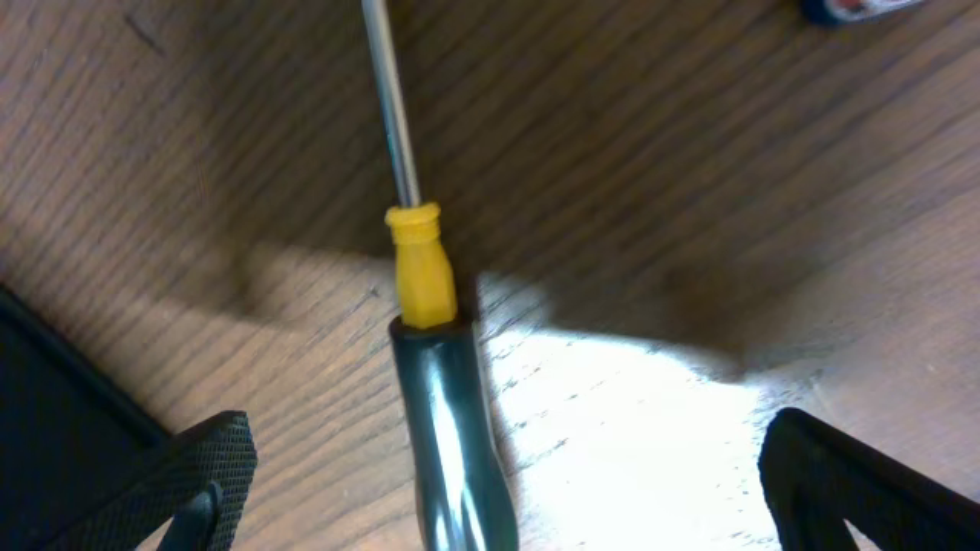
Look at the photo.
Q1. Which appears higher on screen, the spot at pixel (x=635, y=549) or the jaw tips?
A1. the jaw tips

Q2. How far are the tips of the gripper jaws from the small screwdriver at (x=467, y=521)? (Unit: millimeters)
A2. about 25 millimeters

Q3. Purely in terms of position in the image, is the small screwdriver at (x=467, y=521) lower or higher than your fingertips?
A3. lower

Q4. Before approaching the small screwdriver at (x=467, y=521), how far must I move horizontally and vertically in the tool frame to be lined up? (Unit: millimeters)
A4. 4 millimeters left, then 24 millimeters down

